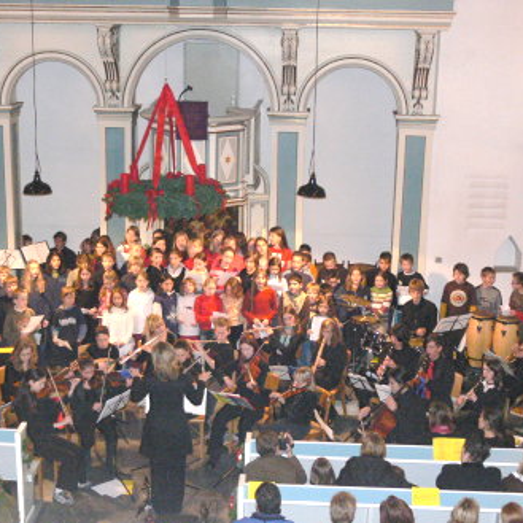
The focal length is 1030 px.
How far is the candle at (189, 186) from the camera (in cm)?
1115.1
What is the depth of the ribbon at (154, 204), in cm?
1013.5
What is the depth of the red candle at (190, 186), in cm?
1115.1
